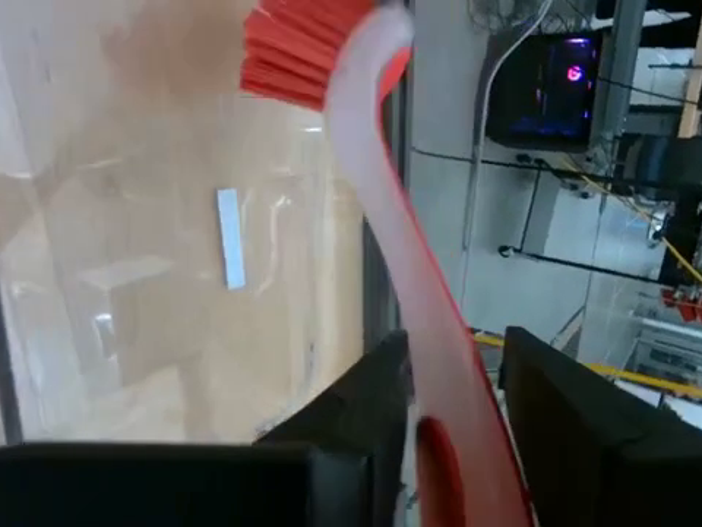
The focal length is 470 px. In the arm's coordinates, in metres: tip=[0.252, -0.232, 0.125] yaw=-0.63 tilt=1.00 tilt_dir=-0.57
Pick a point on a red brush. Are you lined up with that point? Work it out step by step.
Red brush: at (326, 46)
Spot straight below the gripper: (142, 257)
Gap right in the picture ≈ 0.022 m
Gap up in the picture ≈ 0.069 m
Picture right, in the arm's axes = (cos(yaw), sin(yaw)) = (cos(-0.63), sin(-0.63)) = (0.808, -0.589)
Picture up, in the arm's axes = (-sin(yaw), cos(yaw)) = (0.589, 0.808)
Move = gap right · picture right + gap up · picture up = 0.022 · (0.808, -0.589) + 0.069 · (0.589, 0.808) = (0.058, 0.043) m
Target = tip + move = (0.252, -0.232) + (0.058, 0.043) = (0.310, -0.189) m
Length of the move = √(0.058² + 0.043²) = 0.072 m
Lined up (within 0.02 m)? 0.072 ≥ 0.02, so no
